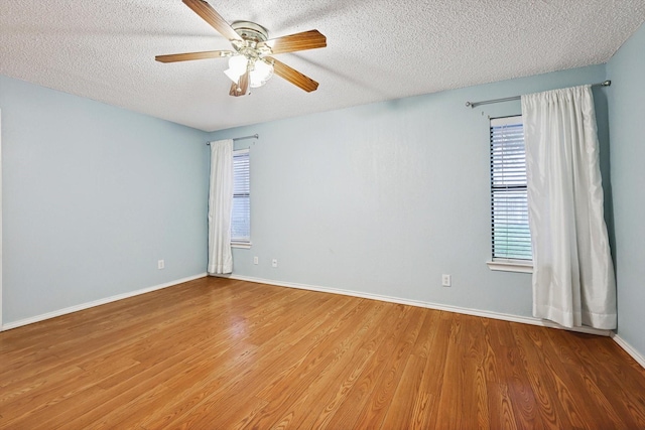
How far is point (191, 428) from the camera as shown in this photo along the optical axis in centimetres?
143

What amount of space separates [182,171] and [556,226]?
4.74 metres

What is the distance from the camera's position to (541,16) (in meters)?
1.88

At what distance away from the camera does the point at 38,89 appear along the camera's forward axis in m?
2.83

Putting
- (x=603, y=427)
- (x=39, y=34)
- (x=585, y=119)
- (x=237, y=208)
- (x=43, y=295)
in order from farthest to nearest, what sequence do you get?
(x=237, y=208), (x=43, y=295), (x=585, y=119), (x=39, y=34), (x=603, y=427)

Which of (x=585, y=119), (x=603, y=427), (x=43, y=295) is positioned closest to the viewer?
(x=603, y=427)

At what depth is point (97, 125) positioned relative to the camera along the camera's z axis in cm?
330

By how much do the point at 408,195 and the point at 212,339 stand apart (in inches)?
99.5

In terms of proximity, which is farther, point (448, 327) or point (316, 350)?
point (448, 327)

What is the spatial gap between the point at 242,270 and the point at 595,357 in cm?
408

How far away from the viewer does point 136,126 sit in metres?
3.69

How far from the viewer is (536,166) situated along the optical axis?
259 cm

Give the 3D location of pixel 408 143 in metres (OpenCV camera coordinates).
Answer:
(1.02, -0.84, 3.24)

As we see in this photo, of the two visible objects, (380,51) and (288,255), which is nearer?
(380,51)

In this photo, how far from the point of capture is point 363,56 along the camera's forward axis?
2.36 m

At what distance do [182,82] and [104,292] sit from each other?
2702 mm

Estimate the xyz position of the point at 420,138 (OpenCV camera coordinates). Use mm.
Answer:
(1136, -885, 3174)

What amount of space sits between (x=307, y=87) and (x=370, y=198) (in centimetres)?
161

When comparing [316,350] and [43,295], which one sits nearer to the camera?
[316,350]

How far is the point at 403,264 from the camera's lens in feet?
10.8

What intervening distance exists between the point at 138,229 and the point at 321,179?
2.59 metres

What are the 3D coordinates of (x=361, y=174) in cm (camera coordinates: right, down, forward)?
(50, -52, 351)

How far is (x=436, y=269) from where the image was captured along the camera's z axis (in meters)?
3.11
